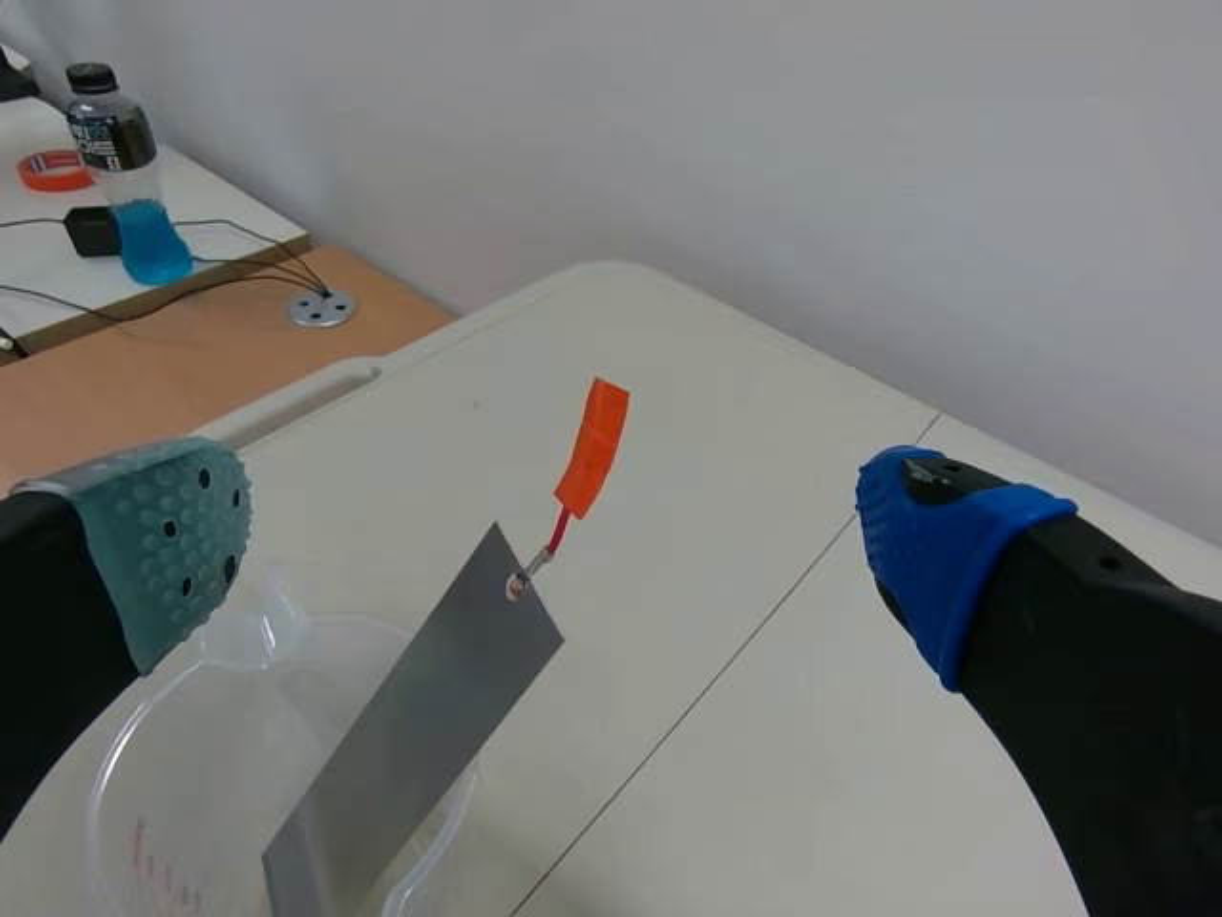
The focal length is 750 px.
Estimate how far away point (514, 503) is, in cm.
38.5
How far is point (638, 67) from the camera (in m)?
0.567
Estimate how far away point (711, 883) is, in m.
0.264
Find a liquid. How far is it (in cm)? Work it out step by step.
Location: (155, 249)
Endpoints: (140, 201), (164, 283)
Apparent size = √((164 - 140)² + (283 - 201)²) = 85 px
Physical size ≈ 9.1 cm
Depth = focal length · physical size / apparent size = 750 · 9.1 / 85 = 80.3 cm
